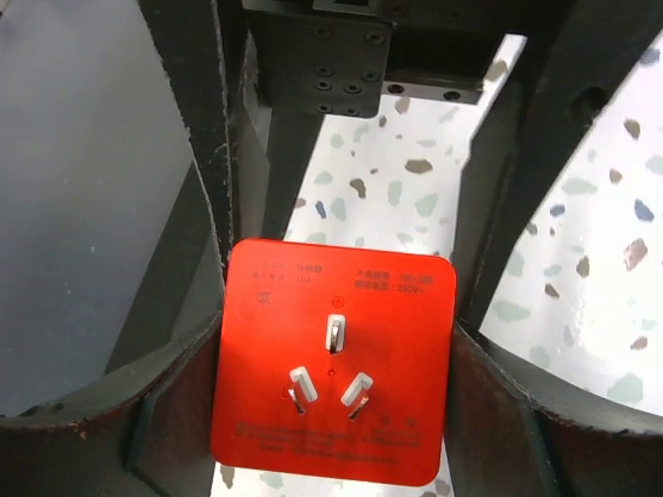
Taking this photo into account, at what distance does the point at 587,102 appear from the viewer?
10.4 centimetres

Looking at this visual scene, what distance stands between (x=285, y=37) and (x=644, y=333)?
0.843ft

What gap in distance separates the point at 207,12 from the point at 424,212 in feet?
0.837

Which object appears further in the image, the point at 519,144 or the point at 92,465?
the point at 519,144

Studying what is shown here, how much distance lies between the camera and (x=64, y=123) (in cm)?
50.1

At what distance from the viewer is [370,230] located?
0.346 m

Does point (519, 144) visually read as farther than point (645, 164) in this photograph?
No

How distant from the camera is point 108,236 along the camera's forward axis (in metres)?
0.418

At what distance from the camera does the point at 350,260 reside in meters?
0.123

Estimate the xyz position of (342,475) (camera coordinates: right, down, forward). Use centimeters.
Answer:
(0.3, 5.7, 11.6)

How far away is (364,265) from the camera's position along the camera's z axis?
0.402ft

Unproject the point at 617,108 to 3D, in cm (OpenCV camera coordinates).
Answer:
(19.7, -9.6, 32.1)

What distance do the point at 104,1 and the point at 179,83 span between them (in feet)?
1.898

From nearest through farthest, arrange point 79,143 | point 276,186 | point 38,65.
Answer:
point 276,186, point 79,143, point 38,65

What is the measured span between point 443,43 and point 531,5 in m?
0.041

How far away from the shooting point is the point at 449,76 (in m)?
0.158

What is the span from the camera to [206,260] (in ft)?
1.233

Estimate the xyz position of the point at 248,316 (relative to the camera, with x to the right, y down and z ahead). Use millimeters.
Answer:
(-22, 18, 122)

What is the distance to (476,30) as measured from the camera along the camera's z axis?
0.123 metres

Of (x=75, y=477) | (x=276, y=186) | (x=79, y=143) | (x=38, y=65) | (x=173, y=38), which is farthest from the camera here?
(x=38, y=65)

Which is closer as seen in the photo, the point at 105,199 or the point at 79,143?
the point at 105,199

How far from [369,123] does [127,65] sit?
29.2cm

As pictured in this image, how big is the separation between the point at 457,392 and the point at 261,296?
0.055 metres
